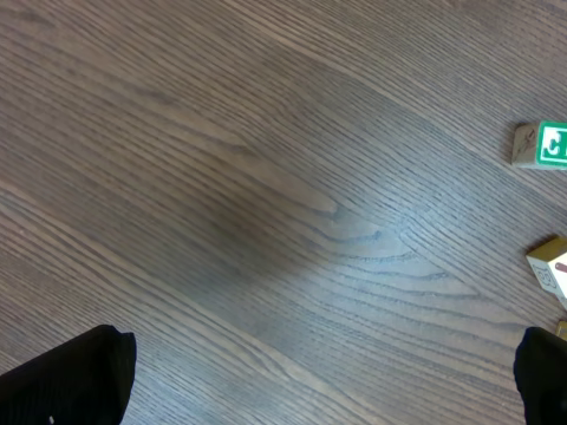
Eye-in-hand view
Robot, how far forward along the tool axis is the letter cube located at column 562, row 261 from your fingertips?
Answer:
Roughly 6.2 inches ahead of the tips.
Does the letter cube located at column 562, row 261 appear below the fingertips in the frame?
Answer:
No.
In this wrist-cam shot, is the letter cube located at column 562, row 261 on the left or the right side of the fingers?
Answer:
Hmm, right.
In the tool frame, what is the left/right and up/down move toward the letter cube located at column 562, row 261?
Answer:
Go 7.0 inches right and 3.0 inches down.
